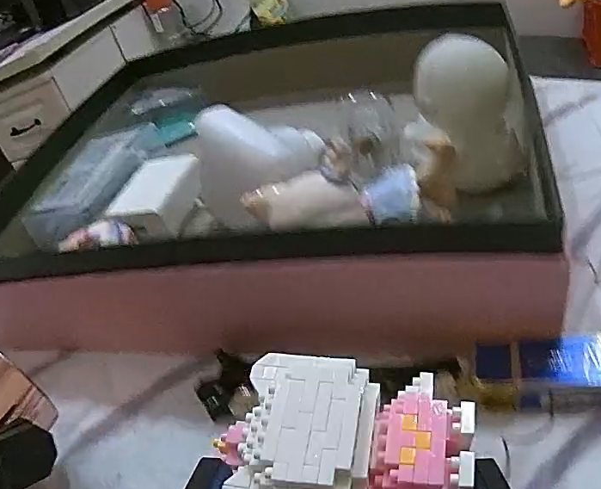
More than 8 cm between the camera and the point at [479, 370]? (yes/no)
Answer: yes
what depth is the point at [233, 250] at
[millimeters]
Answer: 169 mm
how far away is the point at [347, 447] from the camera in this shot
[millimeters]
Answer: 98 mm
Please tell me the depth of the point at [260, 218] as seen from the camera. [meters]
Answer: 0.217 m
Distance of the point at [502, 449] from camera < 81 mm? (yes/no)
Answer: no
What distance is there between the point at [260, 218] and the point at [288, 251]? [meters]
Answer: 0.056 m
